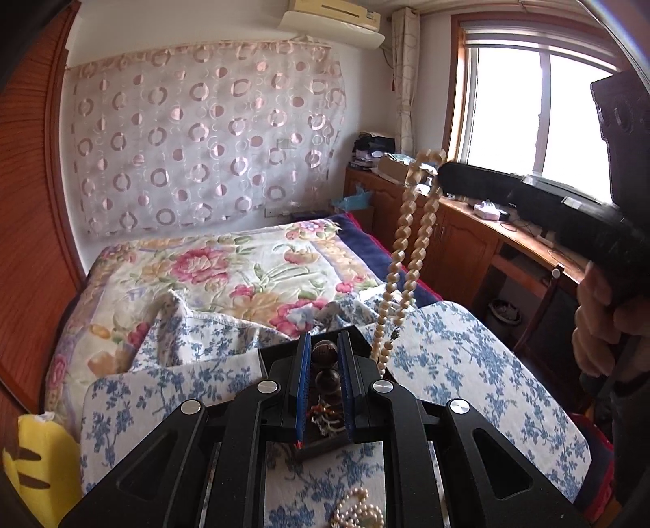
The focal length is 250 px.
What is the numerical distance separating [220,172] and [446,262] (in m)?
1.734

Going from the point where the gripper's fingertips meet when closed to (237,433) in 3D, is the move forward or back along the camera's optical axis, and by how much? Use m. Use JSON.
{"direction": "back", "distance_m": 0.075}

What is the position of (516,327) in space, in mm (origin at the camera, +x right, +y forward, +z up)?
(1239, 1242, -327)

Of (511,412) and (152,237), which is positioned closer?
(511,412)

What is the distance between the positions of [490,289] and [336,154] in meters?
1.645

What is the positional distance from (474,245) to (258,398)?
145.9cm

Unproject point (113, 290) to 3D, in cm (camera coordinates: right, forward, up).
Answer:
(-83.5, 72.4, -5.4)

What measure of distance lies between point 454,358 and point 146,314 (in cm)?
90.2

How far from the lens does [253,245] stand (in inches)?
46.87

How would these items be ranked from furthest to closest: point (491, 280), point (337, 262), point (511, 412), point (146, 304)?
1. point (491, 280)
2. point (337, 262)
3. point (146, 304)
4. point (511, 412)

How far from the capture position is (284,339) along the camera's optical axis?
2.148ft

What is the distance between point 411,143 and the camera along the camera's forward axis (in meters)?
1.840

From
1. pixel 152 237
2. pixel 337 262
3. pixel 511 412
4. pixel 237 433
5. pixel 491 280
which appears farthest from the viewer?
pixel 152 237

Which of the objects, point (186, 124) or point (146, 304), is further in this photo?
point (186, 124)

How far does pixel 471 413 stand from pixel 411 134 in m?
2.248

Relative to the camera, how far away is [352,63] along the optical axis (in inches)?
62.27

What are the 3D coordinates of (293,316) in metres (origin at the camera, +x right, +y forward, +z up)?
(-0.099, 0.780, -0.126)

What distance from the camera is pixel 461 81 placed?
1291 millimetres

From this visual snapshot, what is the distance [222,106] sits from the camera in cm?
140.3

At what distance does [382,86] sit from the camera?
5.906ft

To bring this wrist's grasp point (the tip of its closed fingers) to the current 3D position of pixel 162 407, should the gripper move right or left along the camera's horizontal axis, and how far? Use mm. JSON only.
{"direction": "left", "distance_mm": 201}

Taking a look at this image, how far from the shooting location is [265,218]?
206.4 centimetres

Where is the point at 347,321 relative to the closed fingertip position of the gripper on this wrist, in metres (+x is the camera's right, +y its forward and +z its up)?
(0.067, 0.576, -0.092)

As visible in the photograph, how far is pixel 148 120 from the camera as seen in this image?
1.179 m

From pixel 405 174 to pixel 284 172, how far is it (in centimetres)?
96.3

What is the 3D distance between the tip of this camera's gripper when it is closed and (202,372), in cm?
24.5

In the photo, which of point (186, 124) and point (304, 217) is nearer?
point (186, 124)
